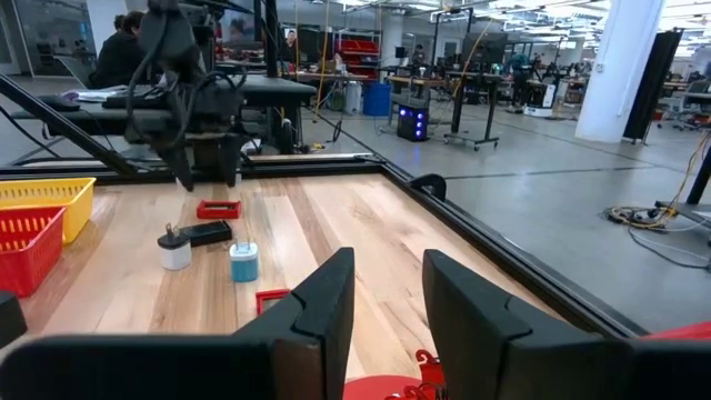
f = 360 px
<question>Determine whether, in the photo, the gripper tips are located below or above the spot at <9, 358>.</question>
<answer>The gripper tips appear above the spot at <9, 358> in the photo.</answer>
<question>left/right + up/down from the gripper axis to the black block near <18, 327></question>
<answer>It's 302mm left and 152mm down in the gripper's frame.</answer>
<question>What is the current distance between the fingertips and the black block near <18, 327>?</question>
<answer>The black block near <18, 327> is 371mm away.</answer>
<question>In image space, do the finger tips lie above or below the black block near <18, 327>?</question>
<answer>In the 2D image, the finger tips are above the black block near <18, 327>.</answer>
